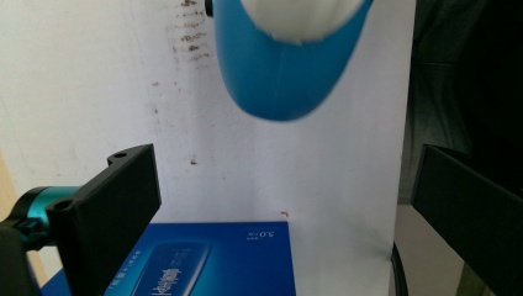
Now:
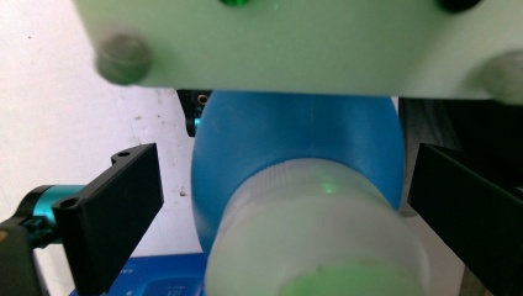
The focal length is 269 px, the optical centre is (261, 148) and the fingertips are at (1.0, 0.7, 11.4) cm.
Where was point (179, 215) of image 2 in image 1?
[189, 183]
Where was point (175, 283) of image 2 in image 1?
[182, 246]
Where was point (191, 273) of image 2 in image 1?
[199, 239]
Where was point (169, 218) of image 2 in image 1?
[178, 186]
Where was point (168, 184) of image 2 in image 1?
[180, 152]
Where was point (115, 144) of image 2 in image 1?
[132, 108]
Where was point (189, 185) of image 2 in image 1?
[200, 154]
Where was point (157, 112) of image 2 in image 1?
[174, 79]
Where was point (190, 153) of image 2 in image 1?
[204, 122]
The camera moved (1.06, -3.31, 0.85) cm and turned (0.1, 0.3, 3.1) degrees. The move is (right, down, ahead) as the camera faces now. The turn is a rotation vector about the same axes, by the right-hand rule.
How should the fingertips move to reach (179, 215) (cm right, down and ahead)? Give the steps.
In image 1: (189, 183)
Lens distortion: small
With the camera's turn undone = (189, 183) rotated by (-0.1, -0.3, -3.1) degrees = (189, 187)
Parallax in y = 187 - 215 = -28 px
Pixels from centre = 187 - 148 = 39 px
Depth = (focal length * move down - pixels from centre * move ahead) / parallax = (269 * (-3.31) - 39 * 0.85) / (-28) = (-890.39 - 33.15) / (-28) = -923.54 / (-28) = 33.0 cm
Right of the camera ≈ -10.2 cm
Down from the camera ≈ 8.3 cm
Offset = (right, down, depth) - fingertips = (-10.2, 8.3, 33.0) - (1.0, 0.7, 11.4) = (-11.2, 7.6, 21.6) cm
Would closing now pinch that exact spot? no
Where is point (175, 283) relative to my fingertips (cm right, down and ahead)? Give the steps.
In image 1: (182, 246)
Lens distortion: small
With the camera's turn undone = (182, 246) rotated by (-0.1, -0.3, -3.1) degrees = (186, 251)
Parallax in y = 251 - 283 = -32 px
Pixels from centre = 251 - 148 = 103 px
Depth = (focal length * move down - pixels from centre * move ahead) / parallax = (269 * (-3.31) - 103 * 0.85) / (-32) = (-890.39 - 87.55) / (-32) = -977.94 / (-32) = 30.6 cm
Right of the camera ≈ -9.9 cm
Down from the camera ≈ 15.5 cm
Offset = (right, down, depth) - fingertips = (-9.9, 15.5, 30.6) - (1.0, 0.7, 11.4) = (-10.9, 14.8, 19.2) cm
Would closing now pinch that exact spot? no
